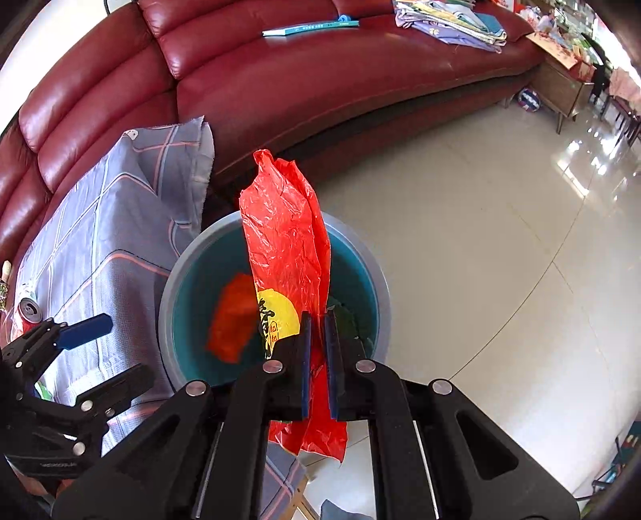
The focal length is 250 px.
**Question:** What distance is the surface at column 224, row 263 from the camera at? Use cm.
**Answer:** 28.9

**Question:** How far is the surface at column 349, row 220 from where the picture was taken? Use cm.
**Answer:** 72.1

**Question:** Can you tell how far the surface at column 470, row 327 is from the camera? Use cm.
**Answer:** 54.5

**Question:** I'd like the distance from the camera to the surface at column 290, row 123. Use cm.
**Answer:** 42.9

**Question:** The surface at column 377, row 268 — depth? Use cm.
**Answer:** 20.7

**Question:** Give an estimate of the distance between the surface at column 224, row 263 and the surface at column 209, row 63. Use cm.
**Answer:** 78.7

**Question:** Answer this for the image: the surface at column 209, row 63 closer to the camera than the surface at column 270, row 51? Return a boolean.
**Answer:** false

